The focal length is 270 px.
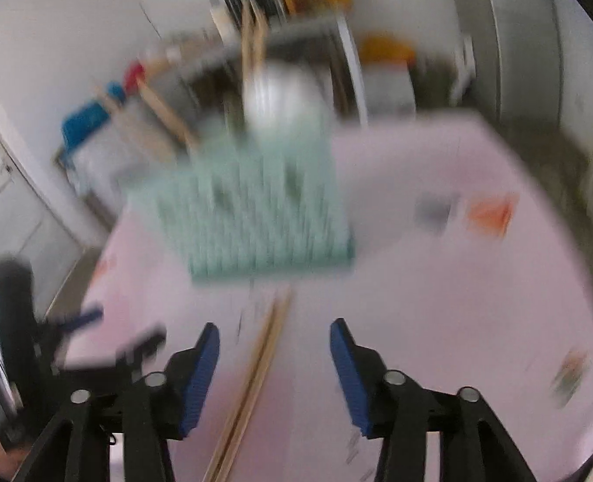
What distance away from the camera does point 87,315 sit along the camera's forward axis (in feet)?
0.668

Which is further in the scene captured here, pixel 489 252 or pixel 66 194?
pixel 66 194

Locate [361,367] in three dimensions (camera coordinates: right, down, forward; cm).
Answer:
(2.3, 4.3, 8.4)

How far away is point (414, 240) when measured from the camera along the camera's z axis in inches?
10.26

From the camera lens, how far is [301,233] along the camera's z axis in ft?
0.744

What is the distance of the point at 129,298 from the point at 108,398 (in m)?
0.299

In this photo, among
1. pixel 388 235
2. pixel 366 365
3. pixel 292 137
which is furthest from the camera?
pixel 388 235

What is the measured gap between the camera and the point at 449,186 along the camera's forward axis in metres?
0.303

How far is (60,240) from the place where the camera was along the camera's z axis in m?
1.284

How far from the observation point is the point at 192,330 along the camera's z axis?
0.821 ft

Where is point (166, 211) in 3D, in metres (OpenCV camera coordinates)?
(-0.113, -0.027, 0.213)

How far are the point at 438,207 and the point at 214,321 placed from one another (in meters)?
0.280

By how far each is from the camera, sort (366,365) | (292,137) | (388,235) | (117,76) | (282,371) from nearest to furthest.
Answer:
(366,365), (292,137), (282,371), (388,235), (117,76)

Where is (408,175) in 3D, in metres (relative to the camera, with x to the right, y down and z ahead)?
(0.153, -0.090, 0.336)

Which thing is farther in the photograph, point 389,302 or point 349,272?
point 349,272

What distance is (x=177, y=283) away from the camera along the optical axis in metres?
0.305

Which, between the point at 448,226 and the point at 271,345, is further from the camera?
the point at 448,226

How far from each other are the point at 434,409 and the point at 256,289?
221 millimetres

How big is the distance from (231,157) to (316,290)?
14.4 cm

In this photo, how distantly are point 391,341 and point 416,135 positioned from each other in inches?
14.23

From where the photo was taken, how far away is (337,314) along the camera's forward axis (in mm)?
227

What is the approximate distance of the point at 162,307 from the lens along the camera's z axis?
0.283m
